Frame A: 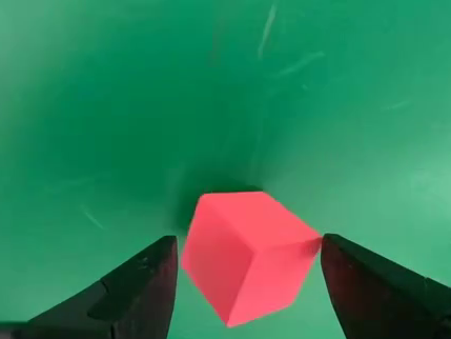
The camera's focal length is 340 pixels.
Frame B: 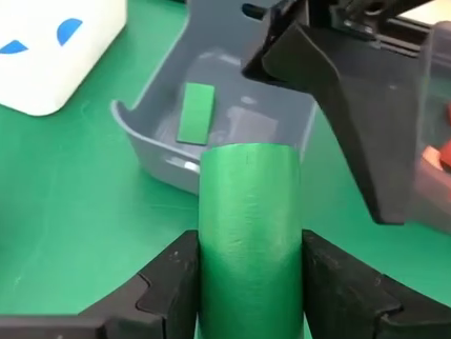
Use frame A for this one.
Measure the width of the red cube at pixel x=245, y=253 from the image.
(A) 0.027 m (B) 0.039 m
B

